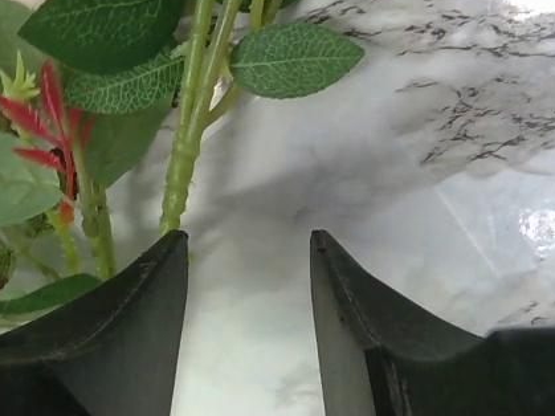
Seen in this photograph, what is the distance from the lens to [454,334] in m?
0.078

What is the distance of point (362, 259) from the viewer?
0.159 meters

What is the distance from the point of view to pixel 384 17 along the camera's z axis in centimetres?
13.3

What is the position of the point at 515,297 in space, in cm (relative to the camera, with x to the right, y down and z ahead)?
(6.7, 2.5, 14.9)

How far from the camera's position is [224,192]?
164 mm

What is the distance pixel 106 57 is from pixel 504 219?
4.38 inches

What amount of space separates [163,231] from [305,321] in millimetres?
55

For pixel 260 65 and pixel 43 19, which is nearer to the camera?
pixel 43 19

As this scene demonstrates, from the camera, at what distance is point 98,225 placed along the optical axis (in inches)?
5.80

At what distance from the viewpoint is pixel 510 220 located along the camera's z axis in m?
0.142

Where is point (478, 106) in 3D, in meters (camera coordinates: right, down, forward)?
(0.052, -0.026, 0.135)

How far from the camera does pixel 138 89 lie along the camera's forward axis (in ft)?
0.426

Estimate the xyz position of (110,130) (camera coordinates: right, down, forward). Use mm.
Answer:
(-44, -21, 136)

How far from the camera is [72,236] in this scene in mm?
157

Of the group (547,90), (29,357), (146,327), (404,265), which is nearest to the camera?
(29,357)

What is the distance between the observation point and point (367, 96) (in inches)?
5.57

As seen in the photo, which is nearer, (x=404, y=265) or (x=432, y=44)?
(x=432, y=44)

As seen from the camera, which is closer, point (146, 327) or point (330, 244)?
point (146, 327)

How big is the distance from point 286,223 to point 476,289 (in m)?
0.058

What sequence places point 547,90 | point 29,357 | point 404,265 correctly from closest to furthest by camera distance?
point 29,357, point 547,90, point 404,265

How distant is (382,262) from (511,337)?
0.123 meters

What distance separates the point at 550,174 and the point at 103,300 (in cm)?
11.3
